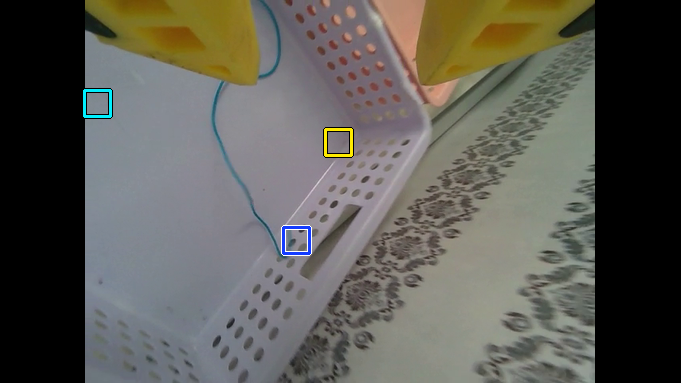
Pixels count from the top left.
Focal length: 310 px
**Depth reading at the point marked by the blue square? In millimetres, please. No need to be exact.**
approximately 258 mm

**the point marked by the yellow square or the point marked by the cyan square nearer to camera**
the point marked by the cyan square

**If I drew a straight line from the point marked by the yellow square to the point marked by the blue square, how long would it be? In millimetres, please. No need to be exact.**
approximately 103 mm

